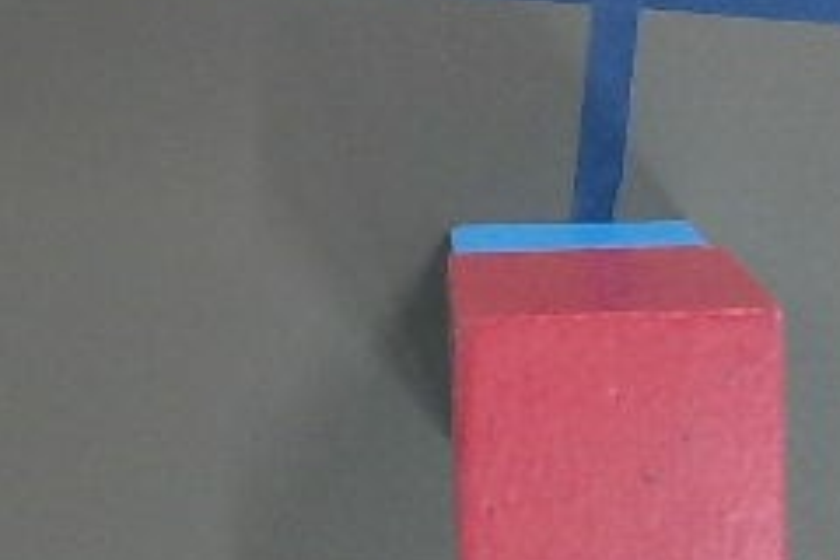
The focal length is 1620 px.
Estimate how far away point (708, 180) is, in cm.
33.8
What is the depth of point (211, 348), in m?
0.341
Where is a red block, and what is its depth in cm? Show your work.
Location: (617, 369)
Edge pixels: (458, 447), (783, 437)
Apparent span = sqrt((783 - 458)**2 + (447 - 437)**2) = 325 px
Physical span ~ 5.0 cm
Depth = focal length * physical span / apparent span = 1620 * 5.0 / 325 = 24.9 cm
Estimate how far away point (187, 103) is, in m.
0.334
